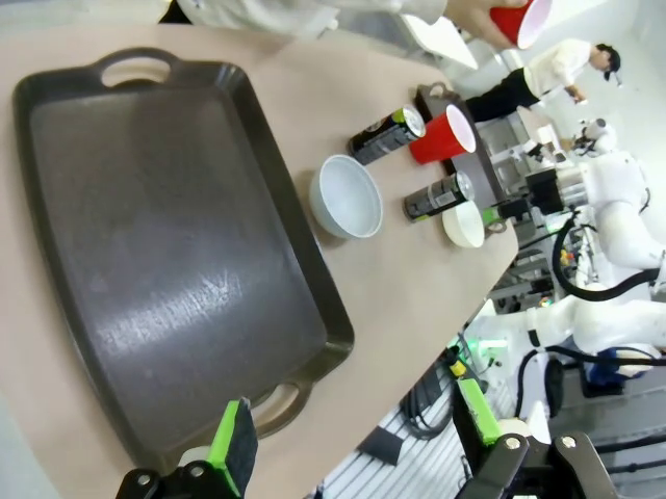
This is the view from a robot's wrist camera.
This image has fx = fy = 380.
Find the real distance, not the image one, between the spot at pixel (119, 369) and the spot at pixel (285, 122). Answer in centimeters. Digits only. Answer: 40.0
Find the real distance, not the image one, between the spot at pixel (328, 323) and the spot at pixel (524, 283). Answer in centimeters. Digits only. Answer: 268.1
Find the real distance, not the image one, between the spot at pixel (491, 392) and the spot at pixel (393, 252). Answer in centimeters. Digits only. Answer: 66.5
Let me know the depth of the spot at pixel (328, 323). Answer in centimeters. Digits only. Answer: 45.6
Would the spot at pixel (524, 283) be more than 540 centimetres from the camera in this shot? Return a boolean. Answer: false
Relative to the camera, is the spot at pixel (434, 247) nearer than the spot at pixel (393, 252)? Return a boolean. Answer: false
